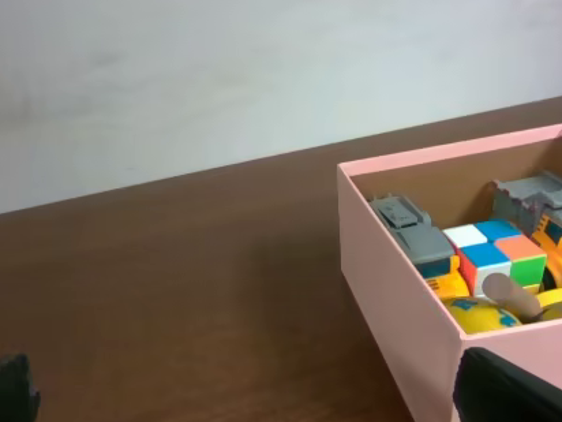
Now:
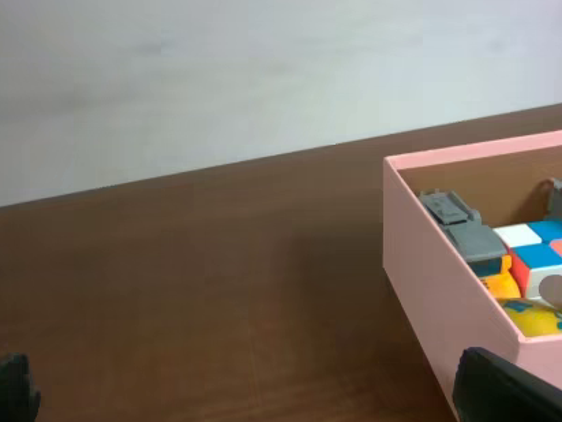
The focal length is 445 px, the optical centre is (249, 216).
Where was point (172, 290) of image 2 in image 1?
[134, 303]
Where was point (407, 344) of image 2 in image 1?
[365, 346]
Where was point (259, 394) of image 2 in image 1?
[222, 403]
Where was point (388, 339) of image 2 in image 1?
[347, 341]
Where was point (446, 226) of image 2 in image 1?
[398, 229]
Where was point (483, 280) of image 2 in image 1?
[432, 281]
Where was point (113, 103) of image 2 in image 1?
[71, 115]
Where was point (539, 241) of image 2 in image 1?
[485, 240]
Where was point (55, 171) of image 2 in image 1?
[12, 186]
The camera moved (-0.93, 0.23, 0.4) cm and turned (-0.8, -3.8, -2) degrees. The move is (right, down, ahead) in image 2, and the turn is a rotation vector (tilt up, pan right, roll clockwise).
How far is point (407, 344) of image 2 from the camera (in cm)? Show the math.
Same point in image 1: (365, 346)
Lens distortion: small
Corrected for the turn = (365, 346) rotated by (0.8, 3.8, 2) degrees = (392, 346)
Parallax in x = 392 - 407 = -15 px
Pixels from centre = 392 - 249 = 143 px
Depth = (focal length * move right - pixels from centre * move ahead) / parallax = (445 * (-0.93) - 143 * 0.4) / (-15) = (-413.85 - 57.2) / (-15) = -471.05 / (-15) = 31.4 cm
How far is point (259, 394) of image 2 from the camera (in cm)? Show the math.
Same point in image 1: (222, 403)
Lens distortion: small
Corrected for the turn = (222, 403) rotated by (0.8, 3.8, 2) degrees = (245, 395)
Parallax in x = 245 - 259 = -14 px
Pixels from centre = 245 - 249 = -4 px
Depth = (focal length * move right - pixels from centre * move ahead) / parallax = (445 * (-0.93) - (-4) * 0.4) / (-14) = (-413.85 - (-1.6)) / (-14) = -412.25 / (-14) = 29.4 cm
